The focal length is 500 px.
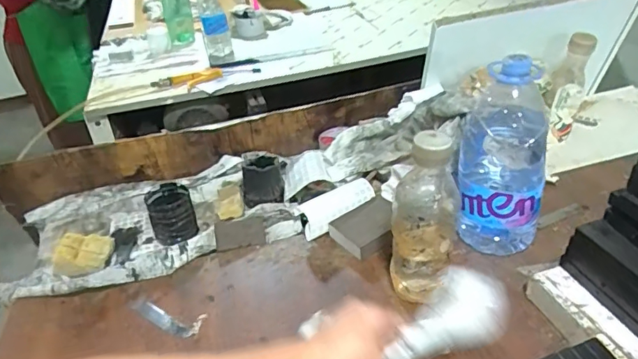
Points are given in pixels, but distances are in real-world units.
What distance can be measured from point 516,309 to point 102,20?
1.43m

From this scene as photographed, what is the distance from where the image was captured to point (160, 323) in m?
0.61

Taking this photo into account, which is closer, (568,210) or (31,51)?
(568,210)

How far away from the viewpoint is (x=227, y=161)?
0.86 m

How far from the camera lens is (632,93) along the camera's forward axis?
3.281ft

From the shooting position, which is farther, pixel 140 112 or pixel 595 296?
pixel 140 112

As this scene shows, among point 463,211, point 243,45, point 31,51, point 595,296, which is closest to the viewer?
point 595,296

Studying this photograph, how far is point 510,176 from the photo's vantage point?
0.61 metres

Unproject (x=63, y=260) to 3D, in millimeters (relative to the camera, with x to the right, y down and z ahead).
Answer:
(-353, 112, 697)

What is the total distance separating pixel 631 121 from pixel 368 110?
0.48 m

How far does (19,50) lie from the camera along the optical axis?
7.218 feet

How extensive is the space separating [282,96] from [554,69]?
25.90 inches

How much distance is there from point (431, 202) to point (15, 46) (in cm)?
232.1

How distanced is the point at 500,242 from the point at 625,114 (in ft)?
1.60

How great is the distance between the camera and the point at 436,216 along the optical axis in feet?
1.73

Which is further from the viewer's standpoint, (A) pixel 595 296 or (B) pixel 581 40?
(B) pixel 581 40

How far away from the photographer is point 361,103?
2.971ft

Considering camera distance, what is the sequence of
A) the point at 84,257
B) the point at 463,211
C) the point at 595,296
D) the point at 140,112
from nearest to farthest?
the point at 595,296 → the point at 463,211 → the point at 84,257 → the point at 140,112

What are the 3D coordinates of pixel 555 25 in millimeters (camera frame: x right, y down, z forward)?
(383, -249, 813)

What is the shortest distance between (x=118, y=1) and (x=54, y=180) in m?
1.13

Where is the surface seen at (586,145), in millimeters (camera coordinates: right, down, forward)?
(471, -60, 885)

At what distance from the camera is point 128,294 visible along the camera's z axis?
660mm

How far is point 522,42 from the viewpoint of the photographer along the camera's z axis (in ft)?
2.72
